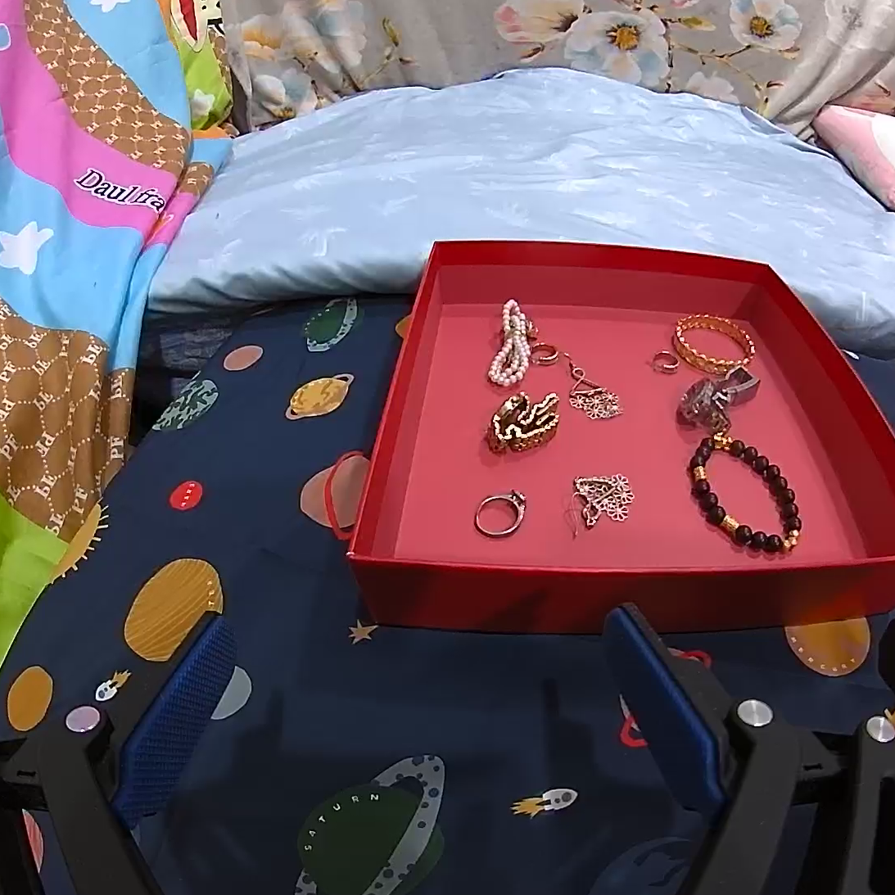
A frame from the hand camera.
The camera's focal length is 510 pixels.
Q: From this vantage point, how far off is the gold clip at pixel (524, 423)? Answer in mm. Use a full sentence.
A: From the viewpoint of this photo, the gold clip at pixel (524, 423) is 236 mm away.
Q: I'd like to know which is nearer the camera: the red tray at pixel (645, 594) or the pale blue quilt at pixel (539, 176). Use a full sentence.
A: In this photo, of the red tray at pixel (645, 594) and the pale blue quilt at pixel (539, 176), the one closer to the camera is the red tray.
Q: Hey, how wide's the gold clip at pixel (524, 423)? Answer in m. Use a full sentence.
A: The gold clip at pixel (524, 423) has a width of 0.033 m.
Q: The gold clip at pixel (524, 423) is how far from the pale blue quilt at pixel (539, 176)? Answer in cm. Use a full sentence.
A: The pale blue quilt at pixel (539, 176) and the gold clip at pixel (524, 423) are 33.1 cm apart.
